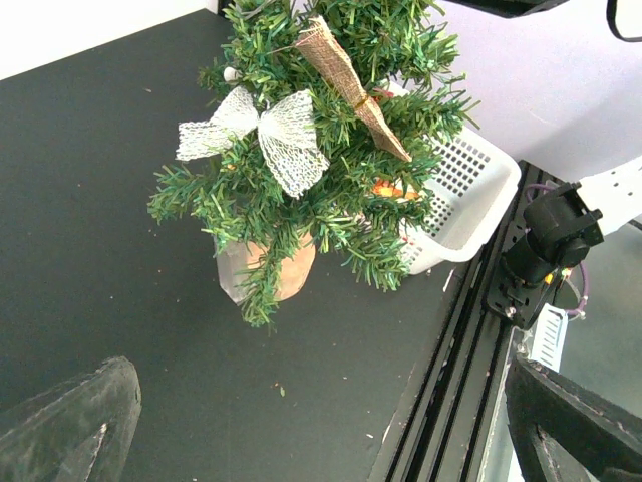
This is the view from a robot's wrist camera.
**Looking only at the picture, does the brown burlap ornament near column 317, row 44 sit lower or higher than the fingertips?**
higher

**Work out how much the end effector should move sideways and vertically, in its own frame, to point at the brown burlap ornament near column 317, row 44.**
left: 0.5 cm; up: 7.6 cm

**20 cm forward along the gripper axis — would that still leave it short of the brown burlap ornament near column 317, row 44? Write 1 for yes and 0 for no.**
0

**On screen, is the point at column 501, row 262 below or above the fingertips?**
above

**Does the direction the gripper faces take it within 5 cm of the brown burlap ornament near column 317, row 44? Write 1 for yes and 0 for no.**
0

